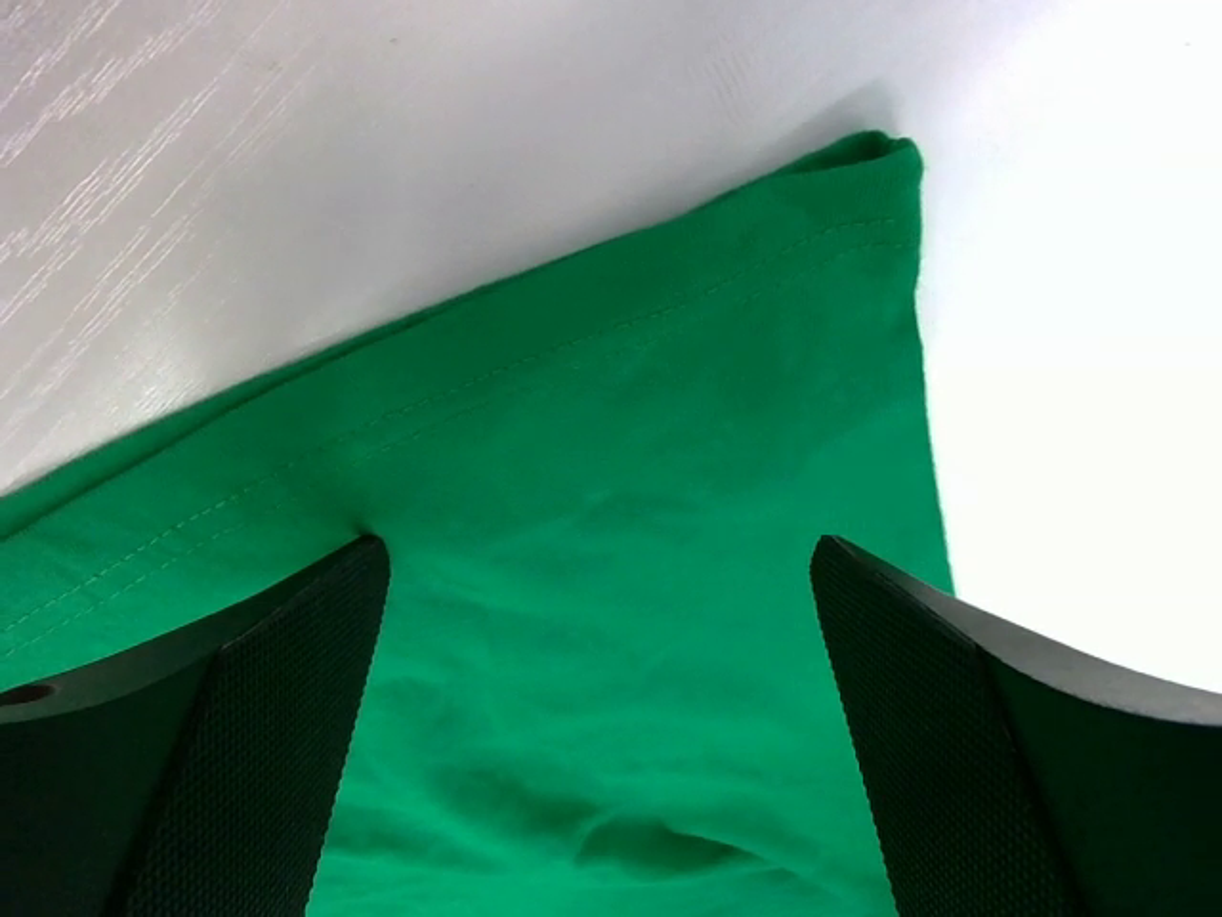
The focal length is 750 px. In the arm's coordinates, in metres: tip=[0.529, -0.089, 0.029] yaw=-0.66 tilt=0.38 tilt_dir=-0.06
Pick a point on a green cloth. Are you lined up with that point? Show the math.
Green cloth: at (600, 453)
Where the gripper would land: (587, 535)
Offset right in the image ≈ 0.002 m
Offset up in the image ≈ 0.020 m
Image right, in the arm's axes = (cos(yaw), sin(yaw)) = (cos(-0.66), sin(-0.66)) = (0.790, -0.613)
Image up, in the arm's axes = (-sin(yaw), cos(yaw)) = (0.613, 0.790)
Move = offset right × image right + offset up × image up = 0.002 × (0.790, -0.613) + 0.020 × (0.613, 0.790) = (0.014, 0.015) m
Goal = tip + move = (0.529, -0.089) + (0.014, 0.015) = (0.543, -0.074) m
Length of the move = √(0.014² + 0.015²) = 0.021 m
Lined up (within 0.02 m)? 0.021 ≥ 0.02, so no
